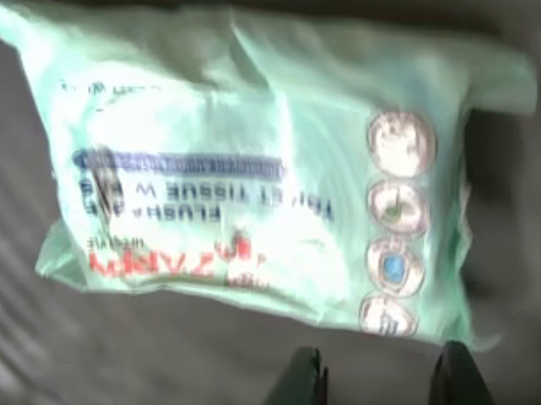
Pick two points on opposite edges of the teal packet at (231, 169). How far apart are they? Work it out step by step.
Real size ≈ 6.8 cm
Endpoints: (214, 297), (252, 13)
Size in the image = √((252 - 214)² + (297 - 13)²) = 287 px
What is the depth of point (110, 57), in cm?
12.2
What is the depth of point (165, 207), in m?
0.133
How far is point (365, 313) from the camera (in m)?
0.133
